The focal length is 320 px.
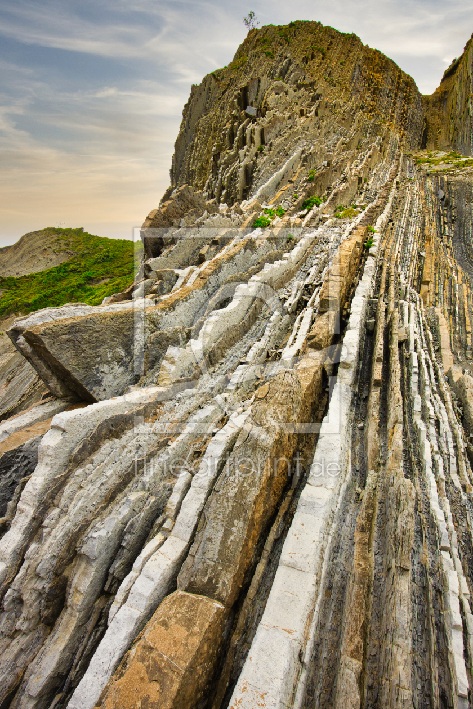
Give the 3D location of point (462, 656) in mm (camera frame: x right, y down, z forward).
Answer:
(1798, 2413, 2518)

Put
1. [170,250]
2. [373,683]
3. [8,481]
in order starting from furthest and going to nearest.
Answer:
[170,250] > [8,481] > [373,683]

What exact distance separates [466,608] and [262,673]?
1.86m

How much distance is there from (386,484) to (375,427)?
0.91 meters

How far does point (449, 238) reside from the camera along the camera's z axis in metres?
14.8

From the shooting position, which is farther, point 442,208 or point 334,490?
point 442,208

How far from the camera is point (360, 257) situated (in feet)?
32.3

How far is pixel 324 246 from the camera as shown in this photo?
35.0ft

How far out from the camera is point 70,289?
24625 mm

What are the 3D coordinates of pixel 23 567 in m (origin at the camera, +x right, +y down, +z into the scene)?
(-2.63, 2.63, 3.90)

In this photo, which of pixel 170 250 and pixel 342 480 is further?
pixel 170 250

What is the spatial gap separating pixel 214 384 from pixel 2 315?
21.7 m

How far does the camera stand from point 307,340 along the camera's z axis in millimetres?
6020

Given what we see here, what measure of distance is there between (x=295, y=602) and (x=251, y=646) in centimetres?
51

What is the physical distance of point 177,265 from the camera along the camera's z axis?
446 inches

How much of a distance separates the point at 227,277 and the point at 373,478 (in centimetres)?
600

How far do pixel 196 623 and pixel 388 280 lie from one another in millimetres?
8979

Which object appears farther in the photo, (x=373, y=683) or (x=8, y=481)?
(x=8, y=481)

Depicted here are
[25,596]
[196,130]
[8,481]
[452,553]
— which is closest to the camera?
[452,553]

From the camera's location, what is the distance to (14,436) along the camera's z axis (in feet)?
17.1

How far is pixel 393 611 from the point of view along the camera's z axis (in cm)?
284

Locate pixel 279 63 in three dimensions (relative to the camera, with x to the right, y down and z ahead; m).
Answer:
(4.06, -27.49, 29.80)

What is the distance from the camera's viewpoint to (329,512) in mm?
3590
